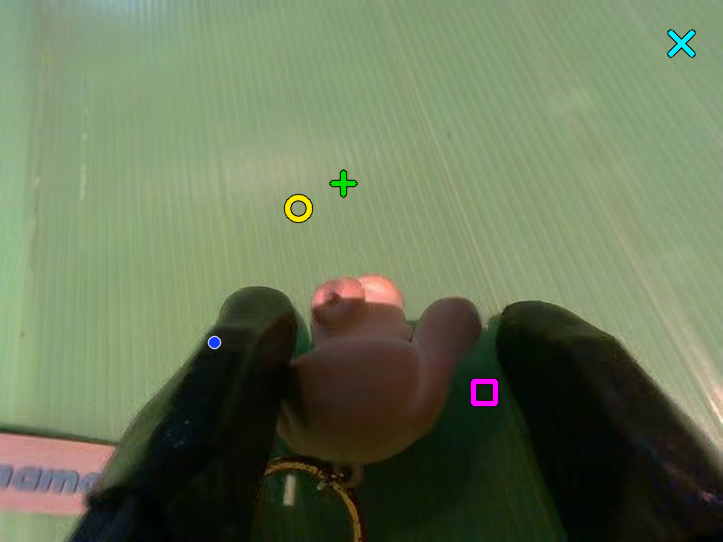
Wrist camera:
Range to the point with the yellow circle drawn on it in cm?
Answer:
12.5
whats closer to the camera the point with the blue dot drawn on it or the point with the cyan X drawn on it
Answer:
point with the blue dot drawn on it
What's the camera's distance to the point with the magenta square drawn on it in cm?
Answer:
9.9
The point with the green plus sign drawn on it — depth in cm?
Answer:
12.7
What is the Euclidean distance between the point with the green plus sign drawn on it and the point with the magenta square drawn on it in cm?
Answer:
6.6
